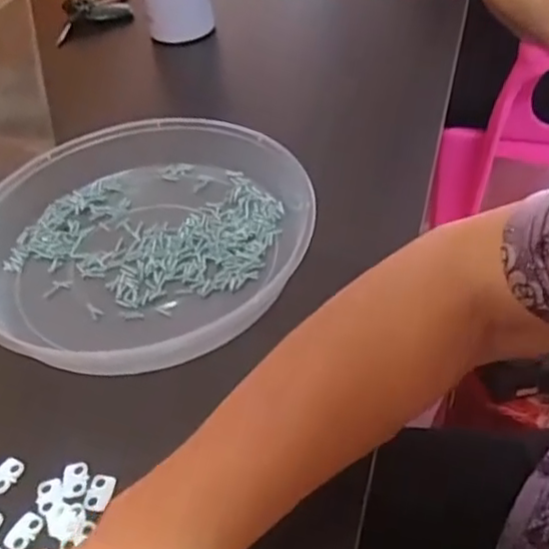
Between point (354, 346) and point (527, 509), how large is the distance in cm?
25.6

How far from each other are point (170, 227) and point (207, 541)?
0.903 ft

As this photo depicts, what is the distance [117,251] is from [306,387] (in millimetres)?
235

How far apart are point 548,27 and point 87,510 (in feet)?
2.97

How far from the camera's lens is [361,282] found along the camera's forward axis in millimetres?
314

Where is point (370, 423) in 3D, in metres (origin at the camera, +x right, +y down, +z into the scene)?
(0.042, 0.066, 0.293)

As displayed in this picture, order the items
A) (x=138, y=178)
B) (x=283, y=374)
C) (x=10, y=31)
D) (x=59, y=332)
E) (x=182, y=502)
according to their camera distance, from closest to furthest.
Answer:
(x=182, y=502) → (x=283, y=374) → (x=59, y=332) → (x=138, y=178) → (x=10, y=31)

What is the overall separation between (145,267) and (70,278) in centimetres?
5.3

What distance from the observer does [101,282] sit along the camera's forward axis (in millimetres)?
454

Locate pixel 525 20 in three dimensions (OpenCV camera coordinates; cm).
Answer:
(36.4, -36.9, 93.6)

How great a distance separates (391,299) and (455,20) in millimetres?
655

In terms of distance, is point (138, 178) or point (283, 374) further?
point (138, 178)

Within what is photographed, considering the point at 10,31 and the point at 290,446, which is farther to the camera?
the point at 10,31

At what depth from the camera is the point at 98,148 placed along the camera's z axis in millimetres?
536

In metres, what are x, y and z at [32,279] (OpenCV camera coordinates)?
(-0.168, 0.003, 0.463)

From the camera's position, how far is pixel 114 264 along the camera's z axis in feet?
1.52

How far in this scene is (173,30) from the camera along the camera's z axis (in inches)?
28.39

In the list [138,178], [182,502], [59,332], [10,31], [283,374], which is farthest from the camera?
[10,31]

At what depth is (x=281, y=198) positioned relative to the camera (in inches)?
19.43

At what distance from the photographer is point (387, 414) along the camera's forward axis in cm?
29.6

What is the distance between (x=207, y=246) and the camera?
46.5 centimetres

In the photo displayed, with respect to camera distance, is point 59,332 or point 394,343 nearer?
point 394,343

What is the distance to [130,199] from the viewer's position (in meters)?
0.52
